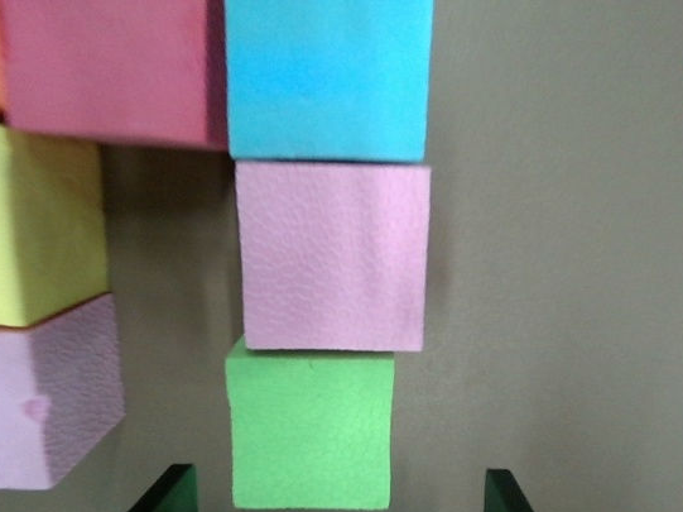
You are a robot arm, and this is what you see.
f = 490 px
[request] Tapping the pink cube at (104, 70) on its left side as the camera sees it: will that move the pink cube at (104, 70) away from the light blue block at (327, 75)?
[reply] no
[request] If this photo were rotated 180 degrees, would the pink cube at (104, 70) end up to the right or left of the light blue block at (327, 75)?
[reply] right
